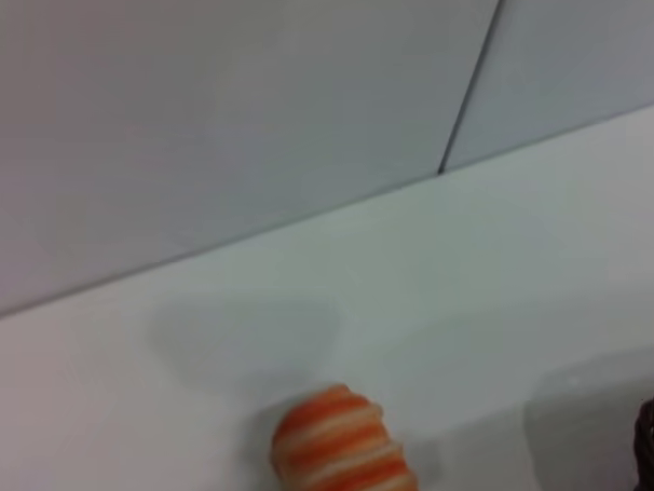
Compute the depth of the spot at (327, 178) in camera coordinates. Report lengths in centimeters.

40

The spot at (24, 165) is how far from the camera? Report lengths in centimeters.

30

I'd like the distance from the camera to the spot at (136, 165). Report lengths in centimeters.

32

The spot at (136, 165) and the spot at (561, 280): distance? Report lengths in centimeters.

27

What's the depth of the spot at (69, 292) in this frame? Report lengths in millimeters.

406

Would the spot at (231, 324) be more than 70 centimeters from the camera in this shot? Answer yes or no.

no

